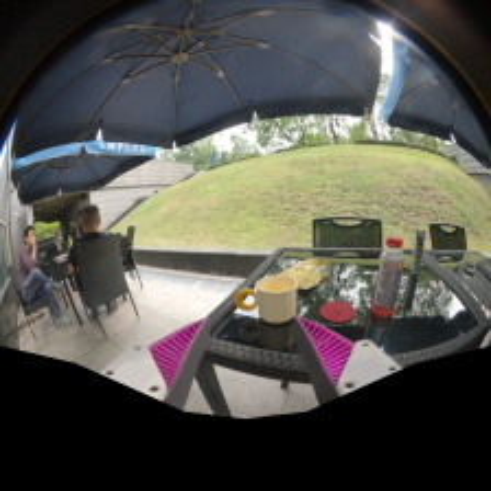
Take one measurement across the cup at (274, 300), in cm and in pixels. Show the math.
Real size ≈ 13.8 cm
Edges: (235, 300), (297, 300)
Size in pixels = 297 - 235 = 62 px
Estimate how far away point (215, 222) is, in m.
4.065
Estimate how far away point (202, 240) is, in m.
3.813
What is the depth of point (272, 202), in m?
3.877
